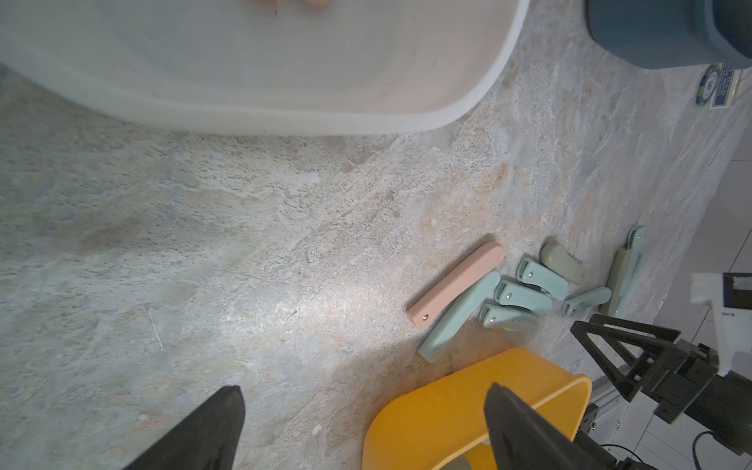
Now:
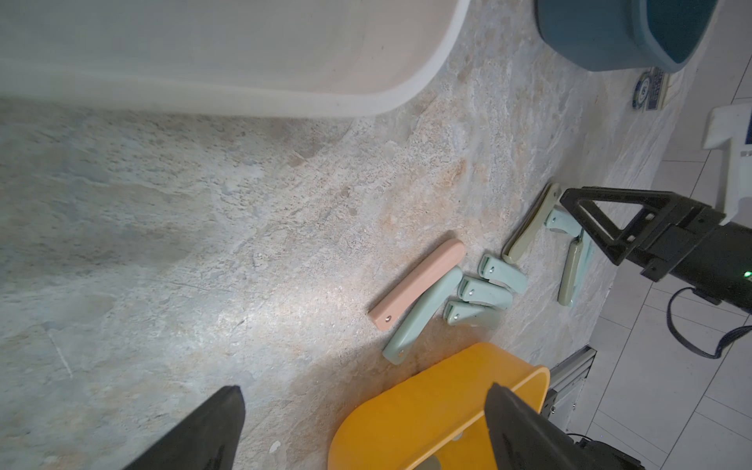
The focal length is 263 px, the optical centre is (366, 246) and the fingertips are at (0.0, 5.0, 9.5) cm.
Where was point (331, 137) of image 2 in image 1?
[380, 145]
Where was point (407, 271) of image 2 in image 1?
[445, 272]
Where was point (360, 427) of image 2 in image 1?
[393, 420]
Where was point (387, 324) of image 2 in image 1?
[424, 322]
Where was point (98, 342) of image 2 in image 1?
[183, 322]
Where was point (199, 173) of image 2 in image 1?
[268, 179]
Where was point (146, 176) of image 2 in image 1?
[226, 182]
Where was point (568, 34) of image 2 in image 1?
[622, 34]
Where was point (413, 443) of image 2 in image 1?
[443, 442]
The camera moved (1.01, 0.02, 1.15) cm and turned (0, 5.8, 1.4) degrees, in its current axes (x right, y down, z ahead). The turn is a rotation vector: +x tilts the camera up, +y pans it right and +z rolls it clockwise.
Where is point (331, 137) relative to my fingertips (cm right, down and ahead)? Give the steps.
Same point in image 1: (380, 145)
Lens distortion: small
Without the rotation = (380, 145) rotated by (0, -5.8, -1.4) degrees = (351, 145)
Parallax in x = 351 - 331 = 20 px
Pixels from centre = 351 - 366 = -15 px
Depth = (focal length × move right - pixels from centre × move ahead) / parallax = (263 × 1.01 - (-15) × 1.15) / 20 = (265.63 - (-17.25)) / 20 = 282.88 / 20 = 14.1 cm
Right of the camera ≈ -1.9 cm
Down from the camera ≈ -5.5 cm
Offset = (right, down, depth) - fingertips = (-1.9, -5.5, 14.1) - (0.0, 5.0, 9.5) = (-1.9, -10.5, 4.6) cm
Would the fingertips close on that exact spot? no
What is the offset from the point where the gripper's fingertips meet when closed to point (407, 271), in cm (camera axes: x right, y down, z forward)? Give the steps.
Same point in image 1: (445, 272)
Lens distortion: small
Without the rotation = (445, 272) rotated by (0, -5.8, -1.4) degrees = (417, 270)
Parallax in x = 417 - 407 = 10 px
Pixels from centre = 417 - 366 = 51 px
Depth = (focal length × move right - pixels from centre × move ahead) / parallax = (263 × 1.01 - 51 × 1.15) / 10 = (265.63 - 58.65) / 10 = 206.98 / 10 = 20.7 cm
Right of the camera = (x - centre x) × depth / focal length = (407 - 366) × 20.7 / 263 = 3.2 cm
Down from the camera = (y - centre y) × depth / focal length = (271 - 246) × 20.7 / 263 = 2.0 cm
Offset = (right, down, depth) - fingertips = (3.2, 2.0, 20.7) - (0.0, 5.0, 9.5) = (3.2, -3.0, 11.2) cm
Would the fingertips close on that exact spot? no
